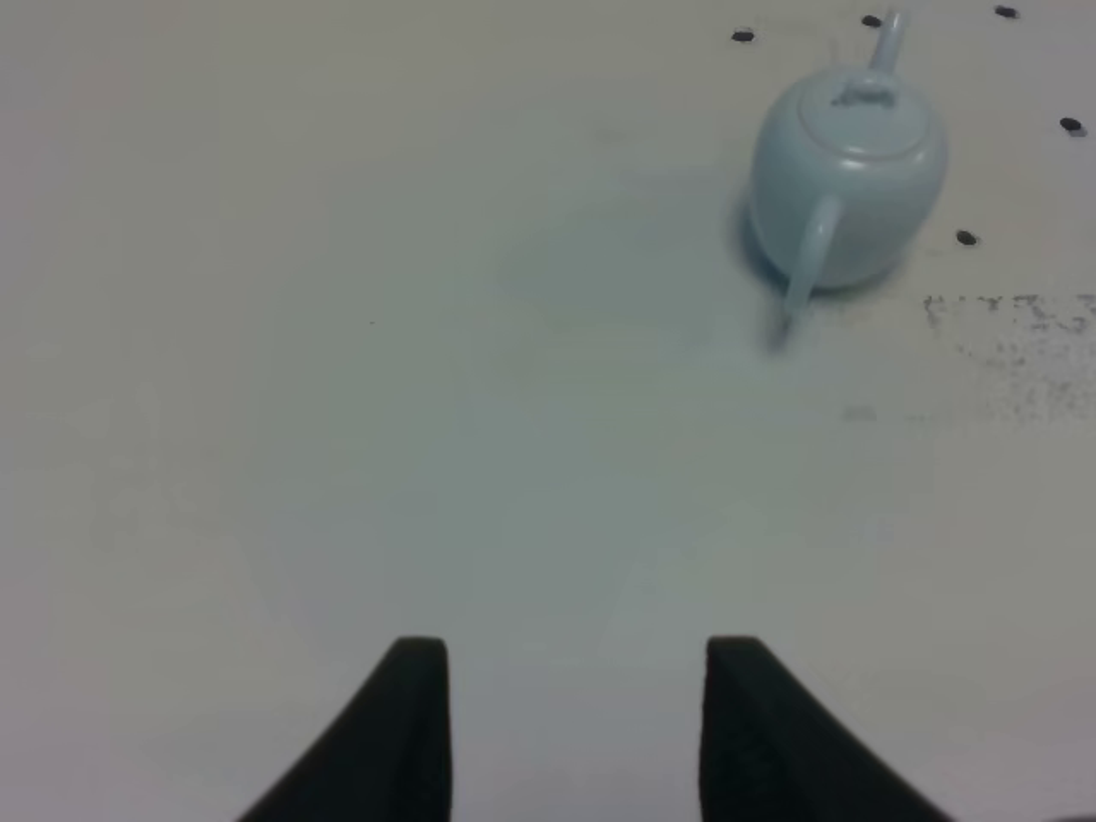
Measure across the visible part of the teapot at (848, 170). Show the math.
True size ≈ 7.9 cm
Opposite edges: (811, 75), (887, 270)
Apparent size = √((887 - 811)² + (270 - 75)²) = 209 px
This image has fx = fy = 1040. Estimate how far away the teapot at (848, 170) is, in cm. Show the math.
Distance = focal length × true size / apparent size = 1040 × 7.9 / 209 = 39.3 cm
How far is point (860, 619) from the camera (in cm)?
35.4
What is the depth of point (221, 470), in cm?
37.7
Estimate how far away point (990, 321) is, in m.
0.427
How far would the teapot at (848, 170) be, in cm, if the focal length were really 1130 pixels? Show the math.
Distance = focal length × true size / apparent size = 1130 × 7.9 / 209 = 42.7 cm
